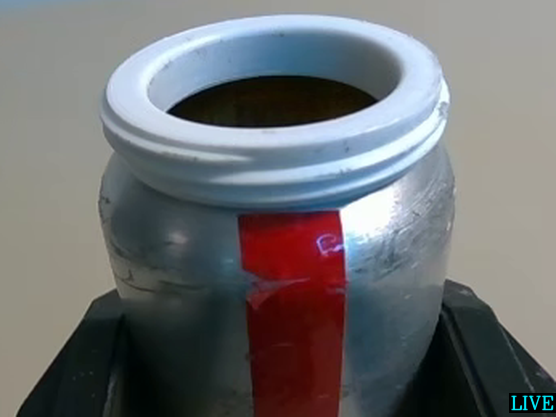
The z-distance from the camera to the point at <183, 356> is 85 millimeters.
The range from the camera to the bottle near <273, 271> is 78 millimeters.
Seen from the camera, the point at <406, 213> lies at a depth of 82 millimeters.
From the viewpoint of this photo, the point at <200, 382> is 87 millimeters away.
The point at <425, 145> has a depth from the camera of 83 millimeters.
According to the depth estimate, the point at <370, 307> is 82 millimeters from the camera.
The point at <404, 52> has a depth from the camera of 93 millimeters.
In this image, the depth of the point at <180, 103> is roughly 101 millimeters.
